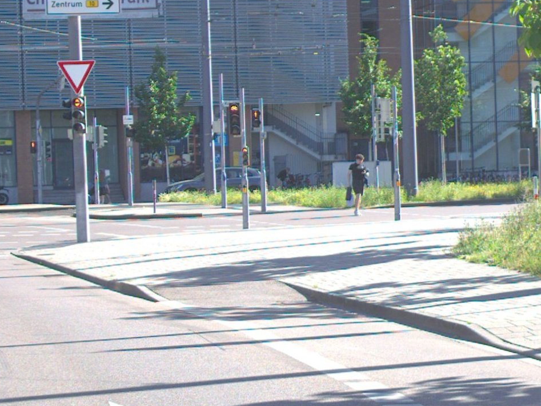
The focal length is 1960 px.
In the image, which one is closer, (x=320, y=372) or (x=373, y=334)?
(x=320, y=372)

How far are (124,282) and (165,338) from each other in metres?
10.0

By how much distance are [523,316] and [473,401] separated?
5807 mm

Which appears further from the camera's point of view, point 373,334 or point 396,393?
point 373,334

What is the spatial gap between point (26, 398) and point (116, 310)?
8.66 m

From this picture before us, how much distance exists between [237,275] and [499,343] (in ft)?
33.9

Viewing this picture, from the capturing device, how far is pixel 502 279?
2360 centimetres

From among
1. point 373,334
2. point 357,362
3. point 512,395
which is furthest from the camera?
point 373,334

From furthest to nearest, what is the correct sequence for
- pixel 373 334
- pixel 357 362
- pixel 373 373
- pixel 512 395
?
pixel 373 334, pixel 357 362, pixel 373 373, pixel 512 395

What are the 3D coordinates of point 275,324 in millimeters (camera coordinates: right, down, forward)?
(49, 1229, 19992)

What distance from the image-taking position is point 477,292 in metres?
22.1

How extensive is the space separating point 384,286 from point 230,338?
5990mm

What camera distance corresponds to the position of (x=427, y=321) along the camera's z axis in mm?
19624

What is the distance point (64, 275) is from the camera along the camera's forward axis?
30510 millimetres

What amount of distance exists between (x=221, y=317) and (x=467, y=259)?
283 inches

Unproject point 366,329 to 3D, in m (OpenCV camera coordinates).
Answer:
(0.93, 1.22, 19.03)

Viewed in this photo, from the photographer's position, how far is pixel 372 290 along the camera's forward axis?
23.6 meters

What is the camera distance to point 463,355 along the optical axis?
53.1ft

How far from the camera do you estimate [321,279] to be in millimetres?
25900

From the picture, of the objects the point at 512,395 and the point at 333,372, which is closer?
the point at 512,395

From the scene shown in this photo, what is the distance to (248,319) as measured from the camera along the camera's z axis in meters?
20.7

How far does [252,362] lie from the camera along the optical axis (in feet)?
52.0

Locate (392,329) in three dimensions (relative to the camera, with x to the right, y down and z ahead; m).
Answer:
(1.18, 1.22, 18.95)
